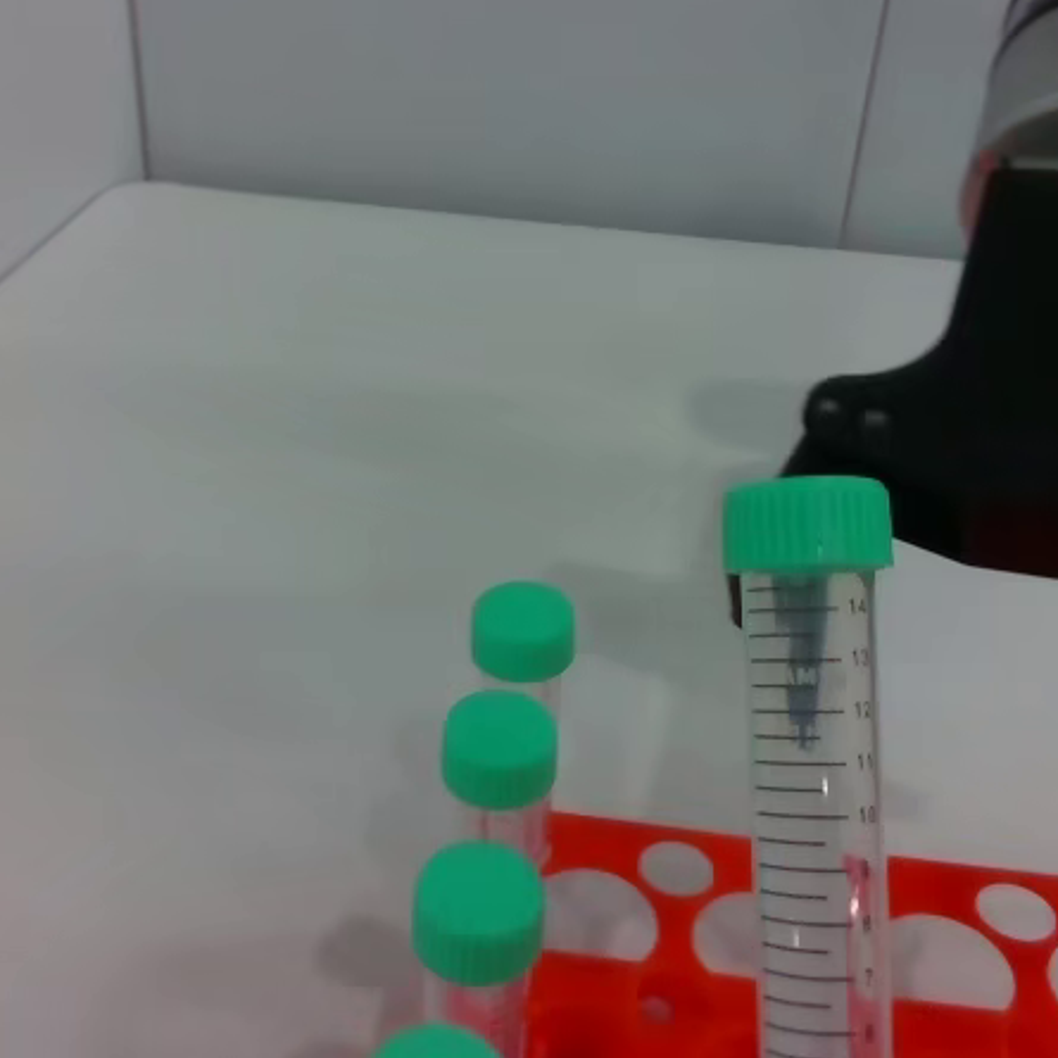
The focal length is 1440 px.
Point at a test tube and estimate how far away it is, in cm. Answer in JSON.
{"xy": [498, 731], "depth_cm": 25.4}
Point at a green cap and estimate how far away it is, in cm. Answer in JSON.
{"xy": [476, 918], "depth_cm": 21.9}
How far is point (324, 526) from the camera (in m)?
0.519
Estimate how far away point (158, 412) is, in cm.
58.2
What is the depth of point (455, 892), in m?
0.223
